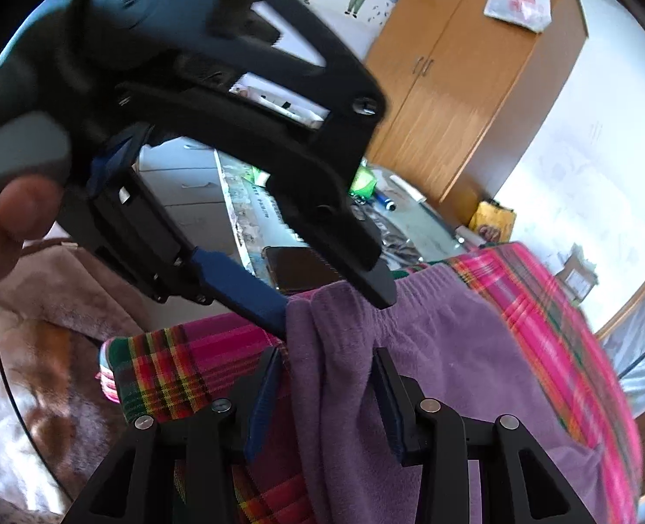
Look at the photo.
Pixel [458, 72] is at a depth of 78.0 centimetres.
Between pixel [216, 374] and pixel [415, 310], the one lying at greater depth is pixel [415, 310].
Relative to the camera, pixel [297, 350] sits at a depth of 9.7 centimetres.
